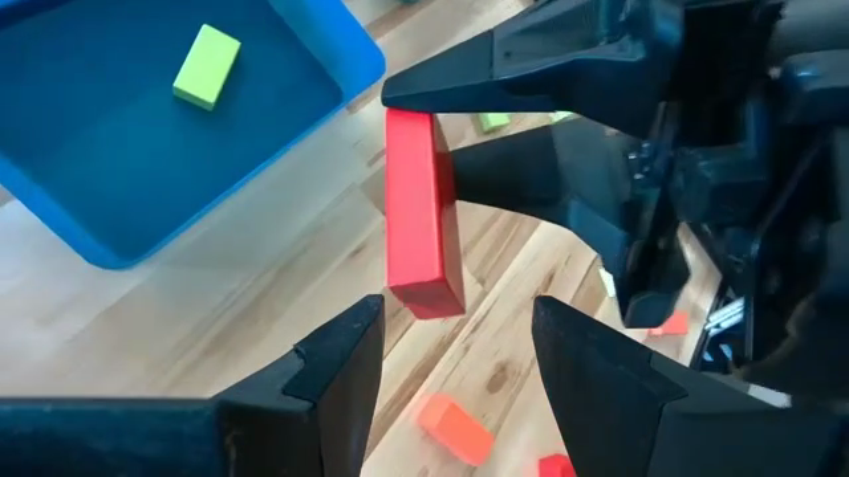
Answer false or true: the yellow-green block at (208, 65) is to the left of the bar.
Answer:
true
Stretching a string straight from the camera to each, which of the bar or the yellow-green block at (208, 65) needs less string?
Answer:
the bar
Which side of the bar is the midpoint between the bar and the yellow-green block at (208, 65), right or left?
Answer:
left
